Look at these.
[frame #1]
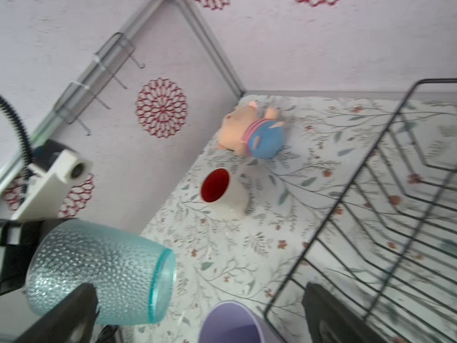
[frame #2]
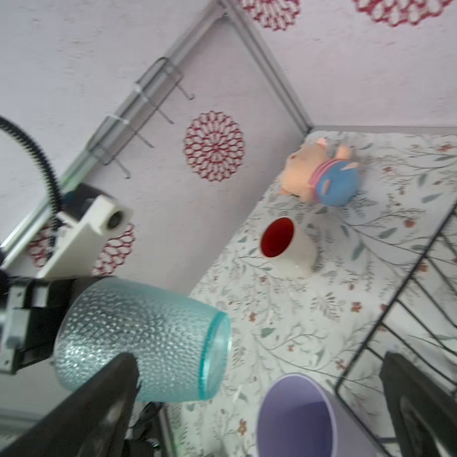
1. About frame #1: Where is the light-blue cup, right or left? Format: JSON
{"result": "left"}
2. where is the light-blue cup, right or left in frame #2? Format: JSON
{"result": "left"}
